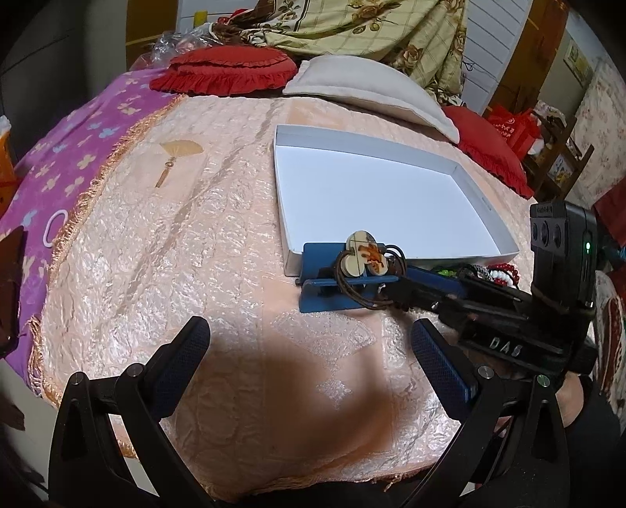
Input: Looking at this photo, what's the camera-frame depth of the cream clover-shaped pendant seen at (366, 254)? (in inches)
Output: 6.3 inches.
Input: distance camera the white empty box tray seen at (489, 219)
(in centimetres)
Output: 31.2 centimetres.
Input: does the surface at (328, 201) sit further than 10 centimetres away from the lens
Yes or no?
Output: Yes.
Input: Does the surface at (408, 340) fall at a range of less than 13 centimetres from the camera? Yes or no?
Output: No.
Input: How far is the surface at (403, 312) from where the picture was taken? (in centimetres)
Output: 19.6 centimetres.
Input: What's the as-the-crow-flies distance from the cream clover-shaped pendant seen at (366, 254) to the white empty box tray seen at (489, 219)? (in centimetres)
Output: 30.4 centimetres.
